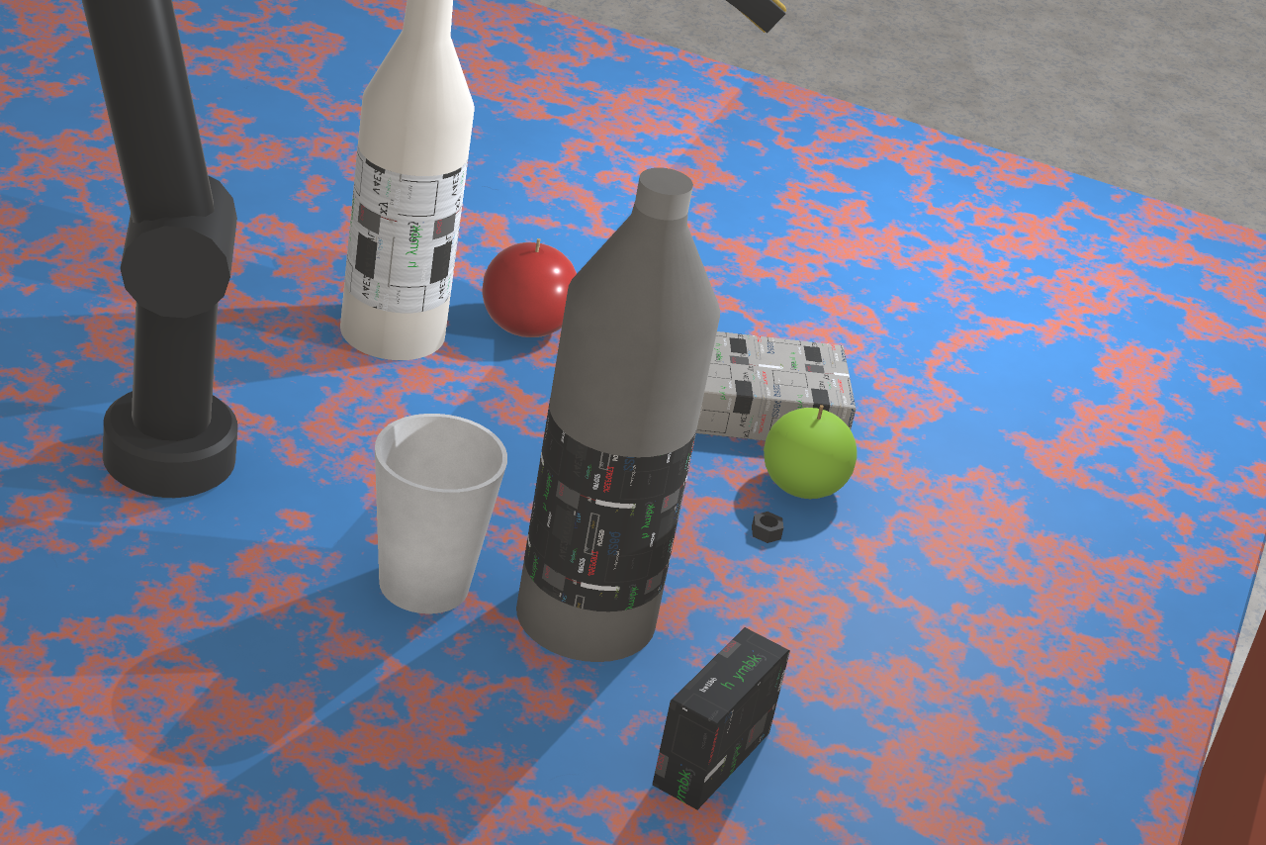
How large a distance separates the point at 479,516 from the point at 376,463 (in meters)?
0.07

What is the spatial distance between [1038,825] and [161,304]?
1.990 ft

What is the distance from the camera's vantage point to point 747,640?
1.34m

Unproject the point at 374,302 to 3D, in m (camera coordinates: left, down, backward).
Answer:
(0.181, -0.084, -1.621)

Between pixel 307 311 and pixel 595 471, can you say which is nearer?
pixel 595 471

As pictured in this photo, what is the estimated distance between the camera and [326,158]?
73.54 inches

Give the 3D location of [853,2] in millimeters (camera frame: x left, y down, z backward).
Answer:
(-397, -757, -4173)

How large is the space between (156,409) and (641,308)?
35.7 centimetres

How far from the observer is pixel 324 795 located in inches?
50.49

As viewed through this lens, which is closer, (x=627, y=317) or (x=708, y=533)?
(x=627, y=317)

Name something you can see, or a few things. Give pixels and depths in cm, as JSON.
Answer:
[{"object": "box", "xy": [720, 717], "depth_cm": 128.5}, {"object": "bottle", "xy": [619, 431], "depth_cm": 131.3}]

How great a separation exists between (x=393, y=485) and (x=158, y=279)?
0.19 meters

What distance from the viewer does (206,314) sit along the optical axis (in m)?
1.43

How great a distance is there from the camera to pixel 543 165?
1914 millimetres

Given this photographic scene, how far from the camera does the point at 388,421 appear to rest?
1.58 m

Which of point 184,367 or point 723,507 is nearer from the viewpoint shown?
point 184,367

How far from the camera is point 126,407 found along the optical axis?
1491 mm

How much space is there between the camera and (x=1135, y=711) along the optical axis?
1.45 meters
